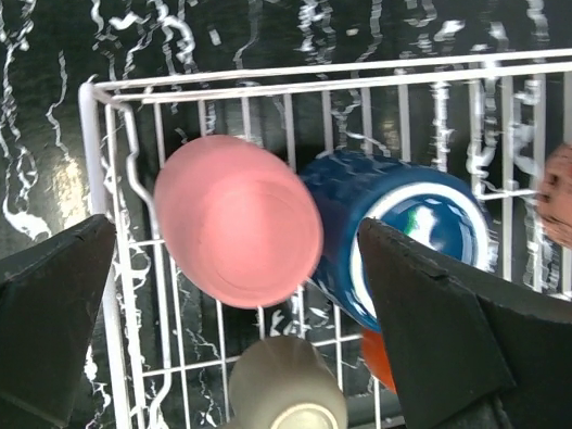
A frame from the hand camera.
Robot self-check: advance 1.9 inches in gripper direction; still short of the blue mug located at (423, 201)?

No

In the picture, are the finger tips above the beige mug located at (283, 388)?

Yes

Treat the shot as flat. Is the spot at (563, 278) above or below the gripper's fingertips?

Below

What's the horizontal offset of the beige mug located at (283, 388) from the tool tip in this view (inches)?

Right 1.0 inches

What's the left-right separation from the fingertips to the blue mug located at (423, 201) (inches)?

Right 3.3 inches

